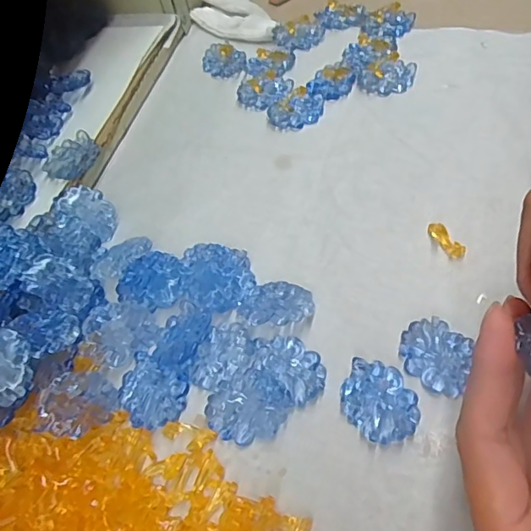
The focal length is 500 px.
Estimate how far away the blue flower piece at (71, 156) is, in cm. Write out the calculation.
Opposite edges: (49, 178), (90, 137)
Actual size ~ 3.6 cm
Apparent size = sqrt((90 - 49)**2 + (178 - 137)**2) = 58 px
Distance = focal length * actual size / apparent size = 500 * 3.6 / 58 = 31.0 cm
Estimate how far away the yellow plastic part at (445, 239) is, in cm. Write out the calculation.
Opposite edges: (429, 224), (463, 258)
Actual size ~ 2.5 cm
Apparent size = sqrt((463 - 429)**2 + (258 - 224)**2) = 48 px
Distance = focal length * actual size / apparent size = 500 * 2.5 / 48 = 26.0 cm
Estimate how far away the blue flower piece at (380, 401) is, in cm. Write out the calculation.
Opposite edges: (378, 361), (379, 444)
Actual size ~ 3.7 cm
Apparent size = sqrt((379 - 378)**2 + (444 - 361)**2) = 83 px
Distance = focal length * actual size / apparent size = 500 * 3.7 / 83 = 22.3 cm
